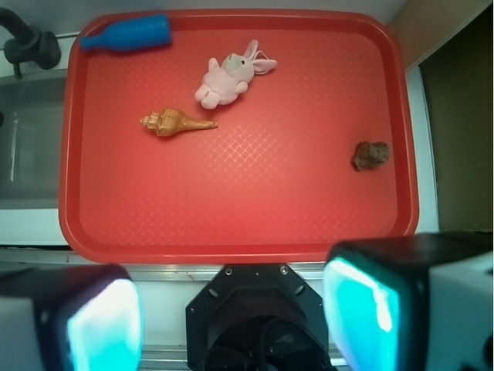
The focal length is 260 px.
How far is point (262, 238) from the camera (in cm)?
29.0
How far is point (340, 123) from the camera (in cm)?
30.5
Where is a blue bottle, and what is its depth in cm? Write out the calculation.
Location: (127, 33)
Opposite edges: (122, 21), (127, 50)
Size in pixels = √((127 − 122)² + (50 − 21)²) = 29 px
Real size ≈ 3.4 cm
Depth = focal length × real size / size in pixels = 260 × 3.4 / 29 = 30.5 cm
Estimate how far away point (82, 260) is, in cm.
29.0
